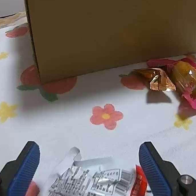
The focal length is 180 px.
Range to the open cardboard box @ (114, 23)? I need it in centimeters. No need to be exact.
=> Estimated at 19 cm.
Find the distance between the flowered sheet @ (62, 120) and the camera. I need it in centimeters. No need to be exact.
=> 18 cm from the camera.
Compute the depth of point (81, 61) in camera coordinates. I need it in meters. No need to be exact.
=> Around 0.21 m.
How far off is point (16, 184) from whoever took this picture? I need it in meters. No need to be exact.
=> Roughly 0.07 m from the viewpoint.
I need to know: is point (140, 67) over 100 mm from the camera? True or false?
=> True
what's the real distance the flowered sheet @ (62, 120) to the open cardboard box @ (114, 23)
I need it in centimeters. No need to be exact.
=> 12 cm or so.
